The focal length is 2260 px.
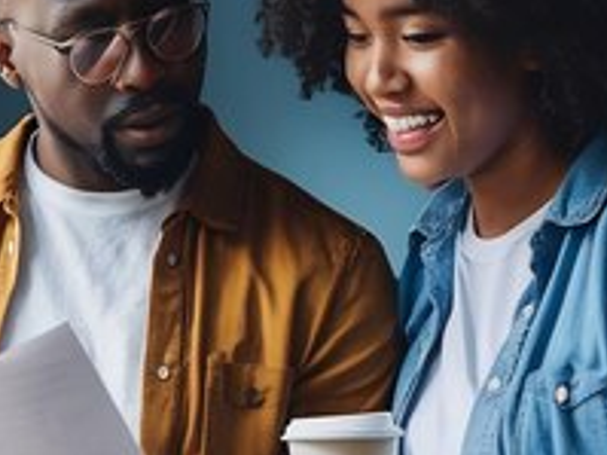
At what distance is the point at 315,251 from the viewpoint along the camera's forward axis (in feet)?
6.90

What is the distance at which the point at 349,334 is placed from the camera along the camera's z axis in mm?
2052

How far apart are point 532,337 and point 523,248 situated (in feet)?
0.32

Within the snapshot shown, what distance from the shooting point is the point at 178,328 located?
206 centimetres

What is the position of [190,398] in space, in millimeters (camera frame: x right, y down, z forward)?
(-102, 155, 2042)

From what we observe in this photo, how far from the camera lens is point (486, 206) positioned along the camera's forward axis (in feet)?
6.28

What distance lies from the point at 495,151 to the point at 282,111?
6.91 feet

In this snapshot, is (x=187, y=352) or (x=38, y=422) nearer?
(x=38, y=422)

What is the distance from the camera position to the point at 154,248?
2101 mm

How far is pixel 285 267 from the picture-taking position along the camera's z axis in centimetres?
209

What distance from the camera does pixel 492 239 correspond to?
1.91m

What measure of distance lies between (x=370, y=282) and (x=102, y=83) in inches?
12.1

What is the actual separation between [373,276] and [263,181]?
15 cm

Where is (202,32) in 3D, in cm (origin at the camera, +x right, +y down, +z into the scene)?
(-9, -18, 207)

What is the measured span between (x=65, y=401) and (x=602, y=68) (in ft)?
1.65

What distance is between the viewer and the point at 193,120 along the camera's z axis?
2.10 m

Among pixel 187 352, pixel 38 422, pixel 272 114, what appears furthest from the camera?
pixel 272 114

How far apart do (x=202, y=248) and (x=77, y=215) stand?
0.42ft

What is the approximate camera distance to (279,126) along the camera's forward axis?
13.0 ft

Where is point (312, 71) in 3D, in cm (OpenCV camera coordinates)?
(1, -14, 208)

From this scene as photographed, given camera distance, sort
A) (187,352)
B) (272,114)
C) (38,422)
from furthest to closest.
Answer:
(272,114)
(187,352)
(38,422)

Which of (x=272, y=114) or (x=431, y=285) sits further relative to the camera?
(x=272, y=114)

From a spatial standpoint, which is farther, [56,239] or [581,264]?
[56,239]
